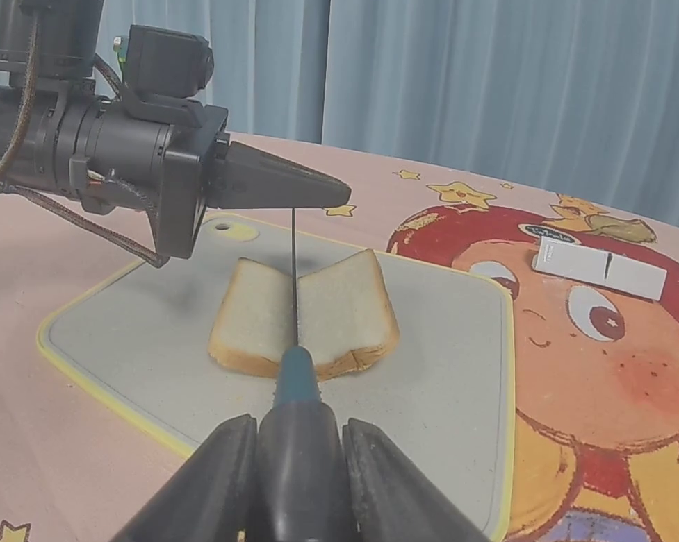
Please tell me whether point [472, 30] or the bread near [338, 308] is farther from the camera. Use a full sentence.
Of point [472, 30] and the bread near [338, 308], the one sitting further away is point [472, 30].
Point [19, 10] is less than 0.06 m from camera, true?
no
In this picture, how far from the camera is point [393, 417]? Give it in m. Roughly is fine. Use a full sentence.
The z-distance from the camera to point [393, 417] is 0.16 m.
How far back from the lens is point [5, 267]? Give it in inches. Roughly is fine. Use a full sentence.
Along the camera's viewing axis, point [5, 267] is 9 in out.
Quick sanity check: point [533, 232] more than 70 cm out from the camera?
no
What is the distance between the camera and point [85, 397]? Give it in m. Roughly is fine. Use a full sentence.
The camera sees point [85, 397] at a depth of 0.15 m.
